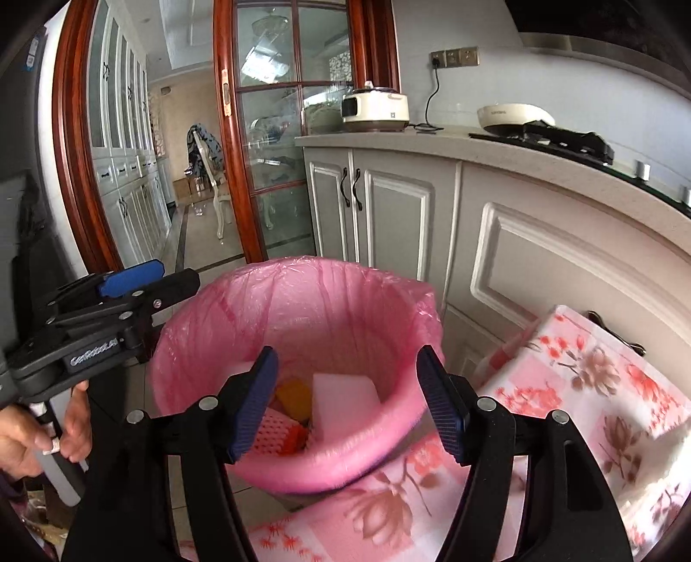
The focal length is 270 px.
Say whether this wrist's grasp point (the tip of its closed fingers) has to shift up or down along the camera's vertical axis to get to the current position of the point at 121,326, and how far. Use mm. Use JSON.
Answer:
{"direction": "up", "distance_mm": 17}

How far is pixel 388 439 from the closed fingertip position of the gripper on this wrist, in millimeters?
77

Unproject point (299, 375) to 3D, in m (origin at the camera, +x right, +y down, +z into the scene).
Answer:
(-0.072, 0.134, 0.379)

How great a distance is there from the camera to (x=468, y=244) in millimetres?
487

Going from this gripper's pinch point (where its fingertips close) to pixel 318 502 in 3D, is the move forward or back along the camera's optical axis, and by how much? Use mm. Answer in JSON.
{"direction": "forward", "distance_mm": 25}

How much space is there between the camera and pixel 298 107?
1051mm

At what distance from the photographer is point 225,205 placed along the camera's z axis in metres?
2.272

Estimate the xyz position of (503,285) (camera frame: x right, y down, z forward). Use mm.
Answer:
(292, 0, 441)

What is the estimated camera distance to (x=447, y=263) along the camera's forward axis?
1.835ft

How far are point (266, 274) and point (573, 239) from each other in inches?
17.16

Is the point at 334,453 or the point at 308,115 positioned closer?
the point at 334,453

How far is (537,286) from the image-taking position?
1.219 feet

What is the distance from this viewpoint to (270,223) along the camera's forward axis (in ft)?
4.159

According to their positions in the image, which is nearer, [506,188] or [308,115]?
[506,188]

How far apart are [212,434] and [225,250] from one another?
2.249 metres

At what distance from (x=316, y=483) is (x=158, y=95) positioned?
573.8 cm

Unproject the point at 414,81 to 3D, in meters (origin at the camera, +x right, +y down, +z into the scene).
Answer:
(0.321, -0.989, 0.985)

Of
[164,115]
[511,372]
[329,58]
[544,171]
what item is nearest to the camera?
[511,372]

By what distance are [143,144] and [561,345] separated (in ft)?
10.732

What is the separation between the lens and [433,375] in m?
0.099

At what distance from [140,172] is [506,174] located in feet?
8.482

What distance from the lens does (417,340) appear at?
18.7 cm

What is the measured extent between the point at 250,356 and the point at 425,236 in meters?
0.457

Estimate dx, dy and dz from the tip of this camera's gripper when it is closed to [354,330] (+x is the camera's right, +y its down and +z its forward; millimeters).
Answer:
(7, 17, 192)

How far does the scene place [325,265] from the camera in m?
0.305

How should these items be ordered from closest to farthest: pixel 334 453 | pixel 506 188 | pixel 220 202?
pixel 334 453, pixel 506 188, pixel 220 202

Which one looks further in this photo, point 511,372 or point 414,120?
point 414,120
